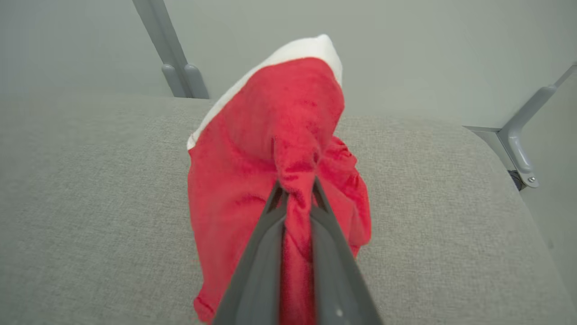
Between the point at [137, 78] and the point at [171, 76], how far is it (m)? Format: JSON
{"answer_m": 0.113}
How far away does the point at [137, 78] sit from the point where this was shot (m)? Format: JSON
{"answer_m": 0.638}
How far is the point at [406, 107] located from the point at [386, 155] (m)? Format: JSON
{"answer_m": 0.452}
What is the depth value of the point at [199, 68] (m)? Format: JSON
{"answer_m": 0.599}
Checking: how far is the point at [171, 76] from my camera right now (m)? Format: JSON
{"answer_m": 0.622}
